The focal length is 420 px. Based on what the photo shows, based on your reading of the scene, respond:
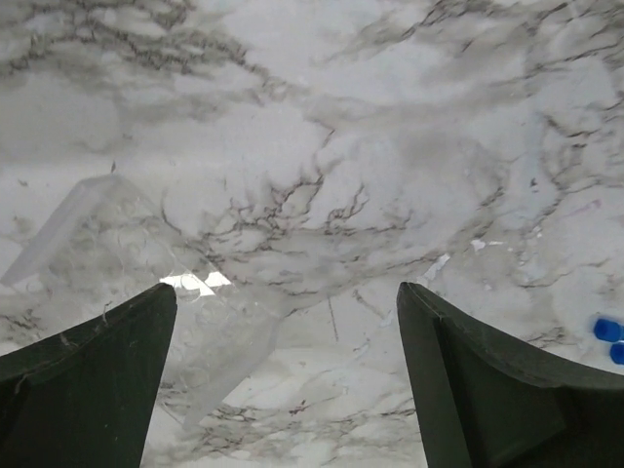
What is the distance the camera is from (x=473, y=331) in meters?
0.098

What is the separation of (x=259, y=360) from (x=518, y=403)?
0.217 metres

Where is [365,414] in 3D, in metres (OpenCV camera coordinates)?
(0.035, 0.119, 0.275)

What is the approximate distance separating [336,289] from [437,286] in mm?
61

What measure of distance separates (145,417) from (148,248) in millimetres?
148

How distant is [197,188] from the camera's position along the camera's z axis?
24.4 centimetres

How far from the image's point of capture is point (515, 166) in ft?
0.785

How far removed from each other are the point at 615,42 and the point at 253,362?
27.4cm

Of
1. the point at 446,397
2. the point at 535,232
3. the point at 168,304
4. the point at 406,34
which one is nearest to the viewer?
the point at 446,397

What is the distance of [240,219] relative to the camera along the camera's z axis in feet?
0.812

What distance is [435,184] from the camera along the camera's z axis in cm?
24.2

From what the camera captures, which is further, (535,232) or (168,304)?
(535,232)

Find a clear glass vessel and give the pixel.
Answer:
[126, 245]

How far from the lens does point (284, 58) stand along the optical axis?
228mm

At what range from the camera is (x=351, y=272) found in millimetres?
254

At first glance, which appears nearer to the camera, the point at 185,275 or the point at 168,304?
the point at 168,304

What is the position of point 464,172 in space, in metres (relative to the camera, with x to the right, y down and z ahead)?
(0.087, -0.035, 0.240)

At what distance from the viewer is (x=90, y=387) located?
0.087 m
